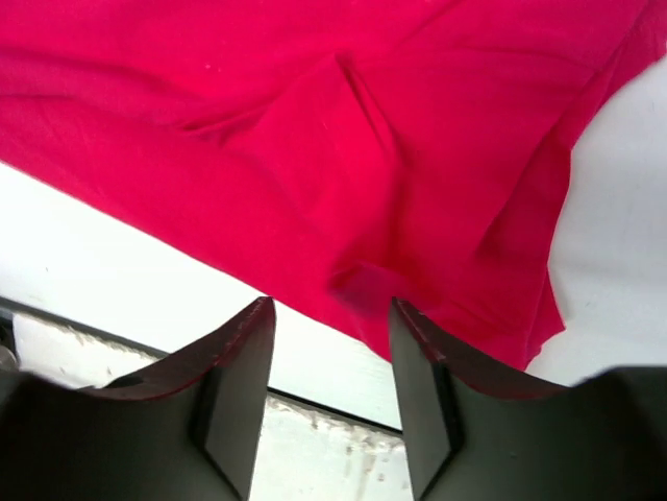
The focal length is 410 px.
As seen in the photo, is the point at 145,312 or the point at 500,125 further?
the point at 145,312

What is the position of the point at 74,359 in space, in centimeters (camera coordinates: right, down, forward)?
(-22.5, 9.8, 35.8)

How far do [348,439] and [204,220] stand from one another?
0.186m

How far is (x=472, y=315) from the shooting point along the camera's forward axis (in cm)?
23.3

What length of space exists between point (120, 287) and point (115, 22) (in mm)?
185

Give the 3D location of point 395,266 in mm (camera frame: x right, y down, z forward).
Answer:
(38, 10, 240)

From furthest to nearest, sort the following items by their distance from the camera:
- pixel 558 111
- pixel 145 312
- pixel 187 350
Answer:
pixel 145 312
pixel 558 111
pixel 187 350

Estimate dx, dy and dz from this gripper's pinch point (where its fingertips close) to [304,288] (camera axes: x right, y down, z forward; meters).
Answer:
(-0.016, 0.005, 0.115)

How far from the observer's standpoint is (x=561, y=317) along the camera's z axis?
225mm

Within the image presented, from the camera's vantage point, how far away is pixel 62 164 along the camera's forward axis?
29.5 cm

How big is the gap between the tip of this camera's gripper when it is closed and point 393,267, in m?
0.099

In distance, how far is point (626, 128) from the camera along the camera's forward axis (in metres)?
0.193

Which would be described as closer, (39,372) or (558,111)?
(558,111)

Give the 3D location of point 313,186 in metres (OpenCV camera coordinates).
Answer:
(-0.010, -0.037, 0.241)

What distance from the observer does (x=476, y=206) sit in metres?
0.217

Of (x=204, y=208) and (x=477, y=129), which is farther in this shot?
(x=204, y=208)

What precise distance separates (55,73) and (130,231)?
4.52 inches

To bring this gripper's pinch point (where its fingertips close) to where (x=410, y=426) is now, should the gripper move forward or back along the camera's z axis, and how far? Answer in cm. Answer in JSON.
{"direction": "back", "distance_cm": 3.9}

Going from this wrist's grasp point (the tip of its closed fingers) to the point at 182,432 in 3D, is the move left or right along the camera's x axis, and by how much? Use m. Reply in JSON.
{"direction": "left", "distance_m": 0.022}

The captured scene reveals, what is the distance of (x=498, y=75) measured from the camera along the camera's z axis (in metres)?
0.198

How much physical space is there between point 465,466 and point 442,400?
12 millimetres

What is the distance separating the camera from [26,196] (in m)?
0.319

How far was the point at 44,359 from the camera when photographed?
37.1 cm

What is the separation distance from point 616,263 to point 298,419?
22.9 centimetres

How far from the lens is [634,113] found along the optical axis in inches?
7.49

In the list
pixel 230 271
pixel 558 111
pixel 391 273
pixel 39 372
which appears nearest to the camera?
pixel 558 111

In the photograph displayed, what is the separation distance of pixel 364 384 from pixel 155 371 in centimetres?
21.6
